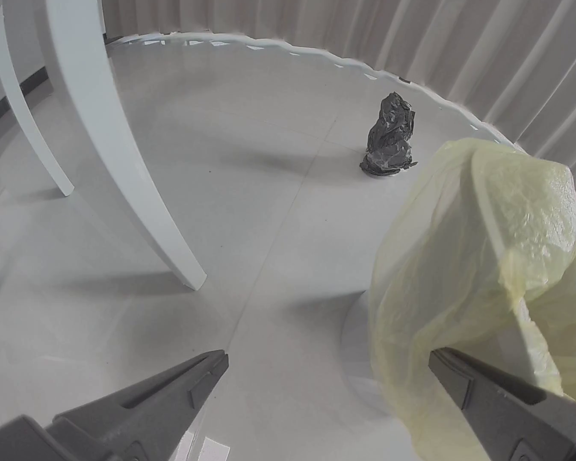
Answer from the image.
- Is the point at column 386, row 443 or is the point at column 204, row 395 the farther one from the camera?
- the point at column 386, row 443
- Find the depth of the point at column 236, row 318. (in centimeters)
- 27.1 centimeters
- Of the point at column 134, row 249 and the point at column 133, row 340, which has the smaller depth?
- the point at column 133, row 340
